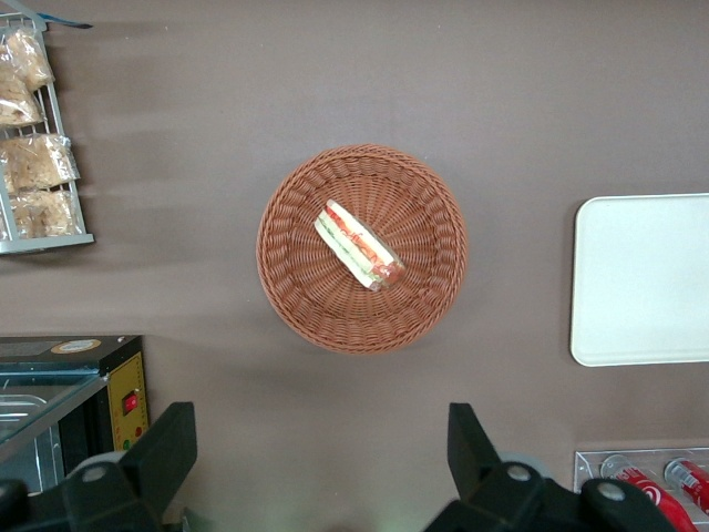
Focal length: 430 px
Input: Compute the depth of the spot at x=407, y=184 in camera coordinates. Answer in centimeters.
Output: 58.2 cm
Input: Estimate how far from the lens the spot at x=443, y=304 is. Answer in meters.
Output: 0.576 m
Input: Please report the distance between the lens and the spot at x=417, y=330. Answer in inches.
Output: 23.0 in
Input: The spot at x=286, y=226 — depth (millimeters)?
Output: 580 mm
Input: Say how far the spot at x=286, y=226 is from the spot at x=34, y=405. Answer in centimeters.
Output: 34.8 cm
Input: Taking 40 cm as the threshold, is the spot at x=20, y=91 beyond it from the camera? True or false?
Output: True
